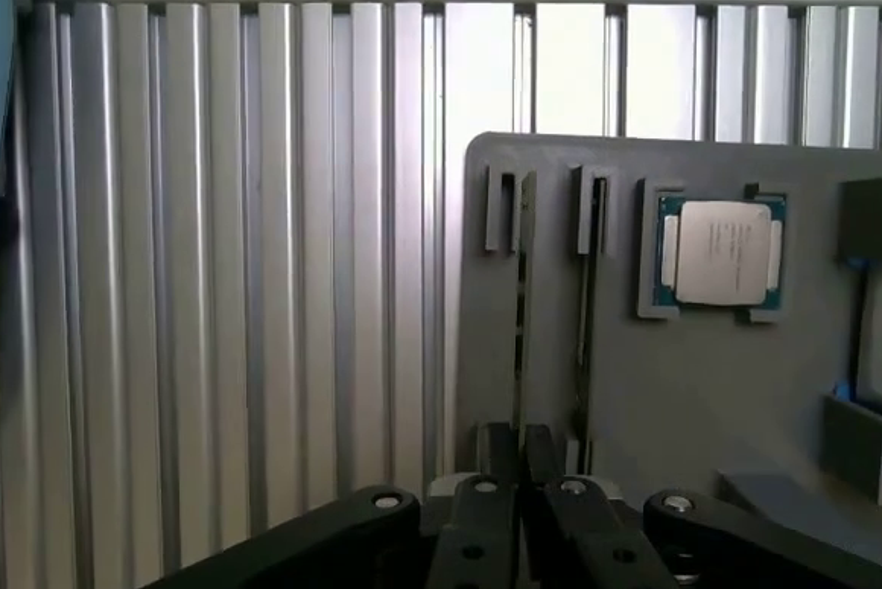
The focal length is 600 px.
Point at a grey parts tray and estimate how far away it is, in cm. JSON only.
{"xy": [695, 394], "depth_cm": 25.6}
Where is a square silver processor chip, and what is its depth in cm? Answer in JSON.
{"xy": [721, 245], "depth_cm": 23.9}
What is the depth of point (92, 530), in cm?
27.0
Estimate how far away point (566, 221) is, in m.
0.252
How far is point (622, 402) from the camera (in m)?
0.256
